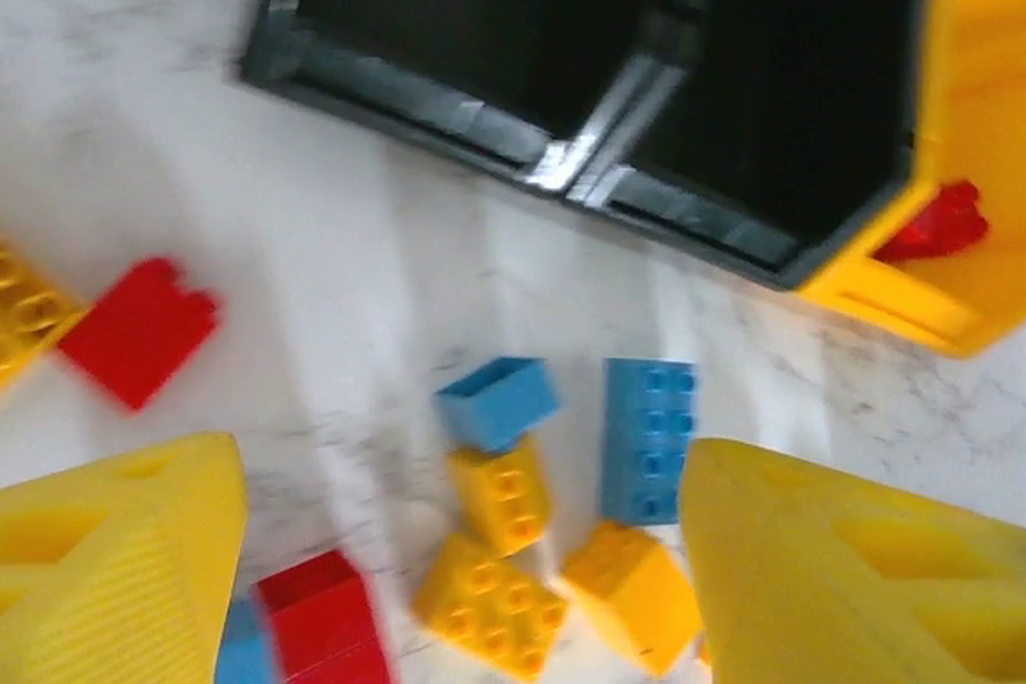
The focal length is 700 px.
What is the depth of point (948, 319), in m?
0.322
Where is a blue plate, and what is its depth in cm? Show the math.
Location: (649, 437)
Opposite edges: (643, 527), (652, 361)
Size in pixels = sqrt((652 - 643)**2 + (527 - 361)**2) = 166 px
Real size ~ 6.3 cm
Distance from the camera = focal length * real size / size in pixels = 700 * 6.3 / 166 = 26.6 cm
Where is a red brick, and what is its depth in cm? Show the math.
Location: (140, 330)
Opposite edges: (94, 383), (184, 285)
Size in pixels = sqrt((184 - 94)**2 + (383 - 285)**2) = 133 px
Real size ~ 3.8 cm
Distance from the camera = focal length * real size / size in pixels = 700 * 3.8 / 133 = 20.0 cm
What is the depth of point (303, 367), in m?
0.242
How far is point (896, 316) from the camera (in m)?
0.315
